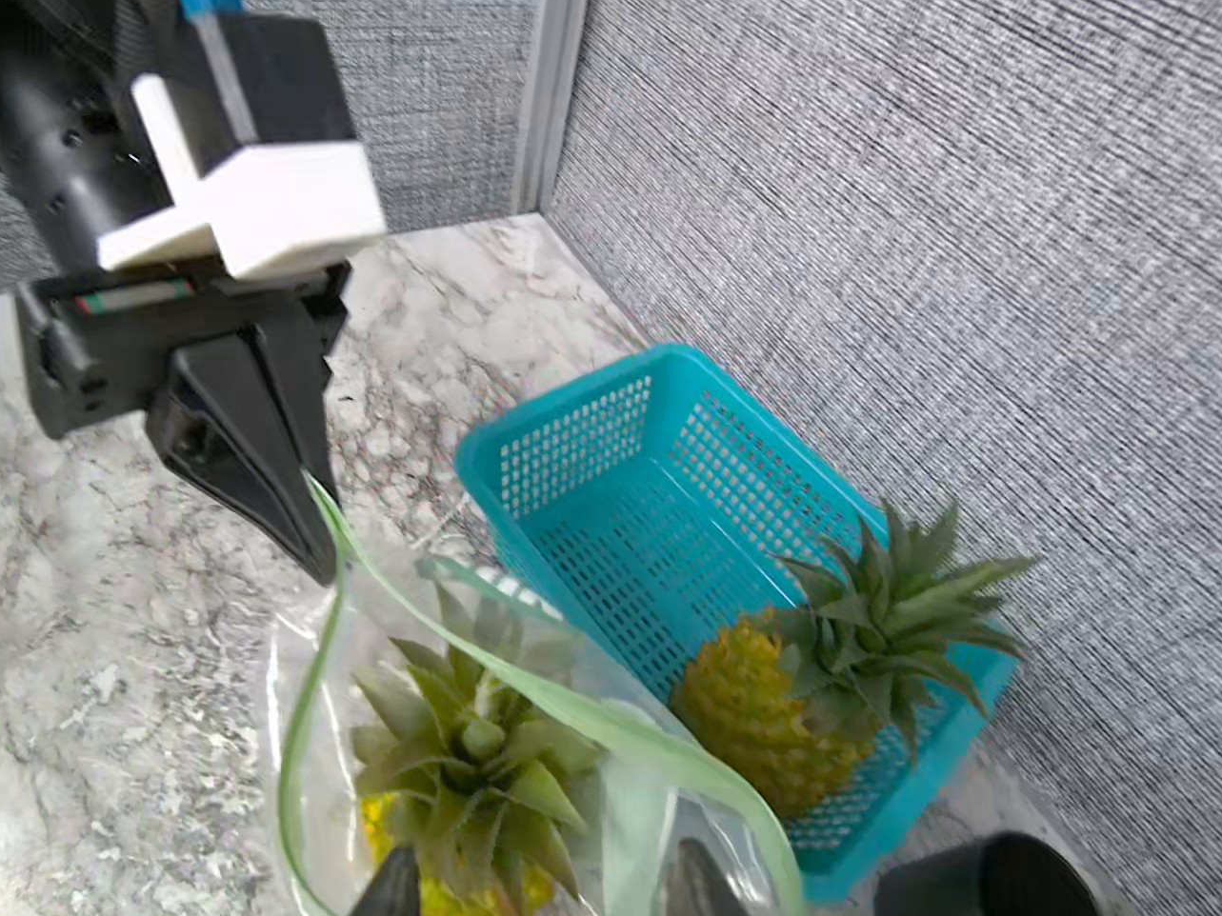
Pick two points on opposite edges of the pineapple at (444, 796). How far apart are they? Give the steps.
True size ≈ 8.0 cm
Edges: (355, 783), (582, 816)
Apparent size = √((582 − 355)² + (816 − 783)²) = 229 px
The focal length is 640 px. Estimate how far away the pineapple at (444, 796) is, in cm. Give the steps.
Depth = focal length × true size / apparent size = 640 × 8.0 / 229 = 22.4 cm
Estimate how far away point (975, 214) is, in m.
0.467
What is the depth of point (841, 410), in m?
0.606
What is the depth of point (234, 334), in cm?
20.3
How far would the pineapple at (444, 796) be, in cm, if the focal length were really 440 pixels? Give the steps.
Depth = focal length × true size / apparent size = 440 × 8.0 / 229 = 15.4 cm
